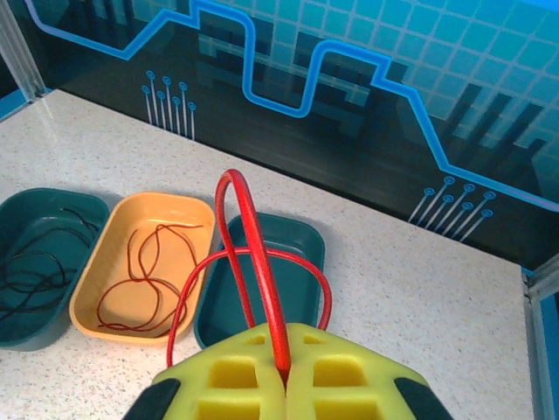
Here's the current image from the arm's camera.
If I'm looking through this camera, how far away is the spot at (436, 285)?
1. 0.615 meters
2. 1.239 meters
1
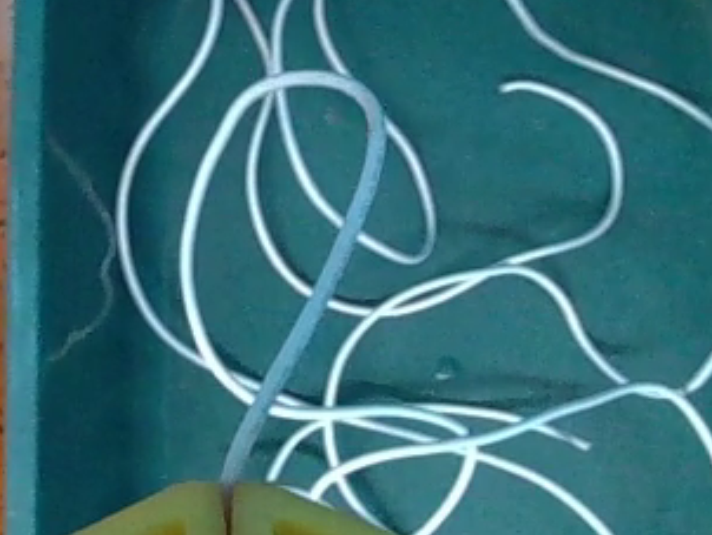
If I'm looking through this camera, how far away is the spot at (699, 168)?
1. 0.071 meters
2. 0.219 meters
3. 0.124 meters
2
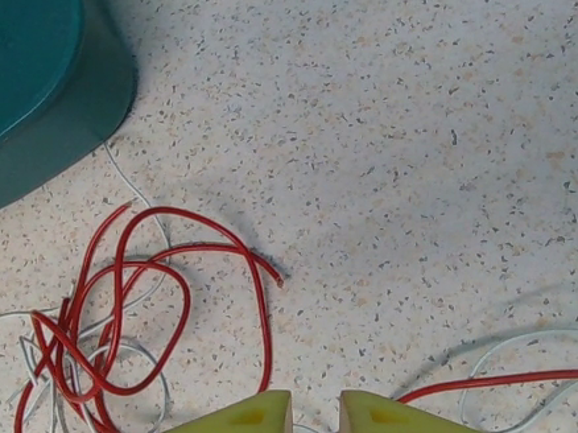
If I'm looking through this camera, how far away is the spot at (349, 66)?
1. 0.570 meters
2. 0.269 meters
2
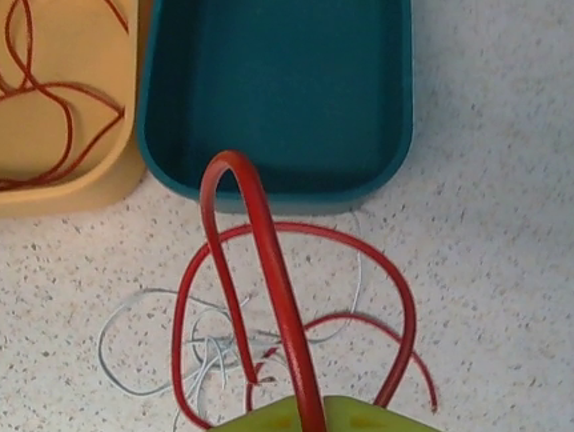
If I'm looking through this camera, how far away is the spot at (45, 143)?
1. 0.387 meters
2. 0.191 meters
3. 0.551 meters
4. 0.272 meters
1
